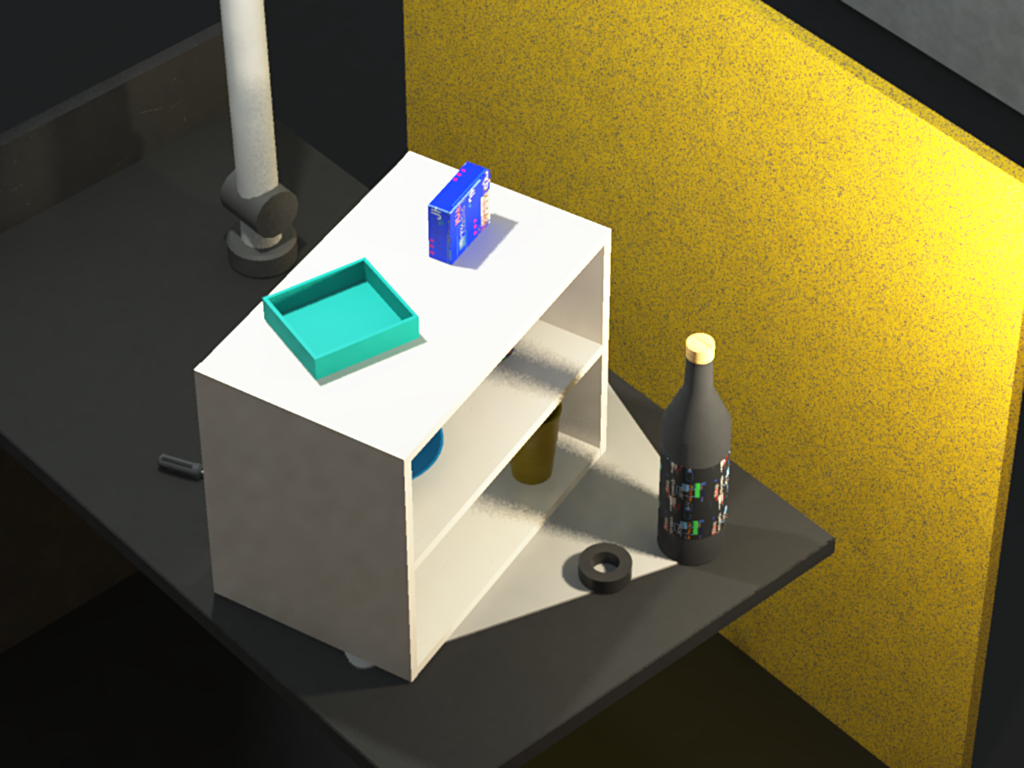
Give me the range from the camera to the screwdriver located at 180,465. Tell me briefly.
Approximately 12.8 ft.
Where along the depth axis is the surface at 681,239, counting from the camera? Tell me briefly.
Maybe 14.1 ft.
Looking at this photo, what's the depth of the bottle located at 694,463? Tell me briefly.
About 12.1 ft from the camera.
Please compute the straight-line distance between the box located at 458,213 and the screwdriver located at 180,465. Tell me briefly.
Approximately 1.6 ft.
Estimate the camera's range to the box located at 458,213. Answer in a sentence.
I'd estimate 11.9 ft.
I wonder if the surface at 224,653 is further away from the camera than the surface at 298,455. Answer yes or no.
Yes
